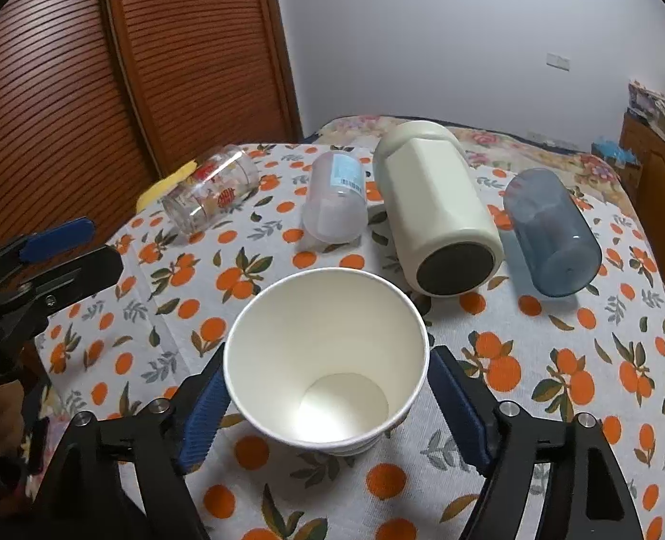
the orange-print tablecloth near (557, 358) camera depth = 15.3cm
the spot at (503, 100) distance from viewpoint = 151.5cm
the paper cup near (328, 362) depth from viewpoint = 14.2cm
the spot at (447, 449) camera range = 13.1cm
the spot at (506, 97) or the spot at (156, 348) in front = the spot at (156, 348)
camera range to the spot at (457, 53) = 143.2cm
